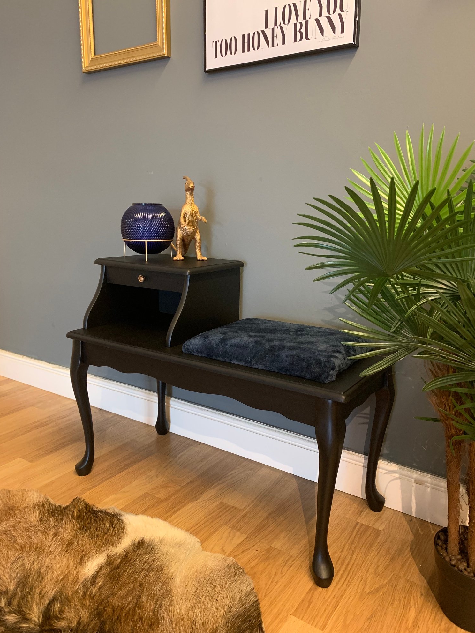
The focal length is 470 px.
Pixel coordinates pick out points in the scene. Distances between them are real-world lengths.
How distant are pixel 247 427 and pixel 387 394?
0.67 m

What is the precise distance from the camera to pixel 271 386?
1.34 m

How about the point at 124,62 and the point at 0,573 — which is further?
the point at 124,62

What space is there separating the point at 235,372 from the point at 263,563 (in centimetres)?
59

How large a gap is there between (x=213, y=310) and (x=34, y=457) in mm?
1022

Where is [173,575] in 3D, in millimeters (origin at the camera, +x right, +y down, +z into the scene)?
(-177, 715, 1306)

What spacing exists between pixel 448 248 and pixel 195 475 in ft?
4.35

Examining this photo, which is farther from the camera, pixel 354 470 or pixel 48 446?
pixel 48 446

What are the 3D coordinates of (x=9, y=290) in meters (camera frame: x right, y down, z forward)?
(-1.36, -0.15, 2.82)

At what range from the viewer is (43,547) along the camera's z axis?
1405 mm

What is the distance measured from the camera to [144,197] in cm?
215

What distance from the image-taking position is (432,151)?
4.74 ft

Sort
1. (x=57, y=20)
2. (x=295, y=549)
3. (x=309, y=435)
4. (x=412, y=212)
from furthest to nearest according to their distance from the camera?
(x=57, y=20)
(x=309, y=435)
(x=295, y=549)
(x=412, y=212)

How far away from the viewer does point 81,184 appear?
235 cm

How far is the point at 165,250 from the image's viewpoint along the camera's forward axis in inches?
84.4

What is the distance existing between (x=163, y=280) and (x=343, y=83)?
898 millimetres

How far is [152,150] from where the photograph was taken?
2.08 m

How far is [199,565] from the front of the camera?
4.42 feet

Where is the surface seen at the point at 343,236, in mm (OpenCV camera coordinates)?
(227, -170, 1015)

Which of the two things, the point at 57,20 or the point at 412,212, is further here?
the point at 57,20

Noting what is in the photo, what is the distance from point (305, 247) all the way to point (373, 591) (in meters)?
1.13

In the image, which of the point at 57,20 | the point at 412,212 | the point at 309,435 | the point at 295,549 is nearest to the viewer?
the point at 412,212

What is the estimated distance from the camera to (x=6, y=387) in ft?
9.04
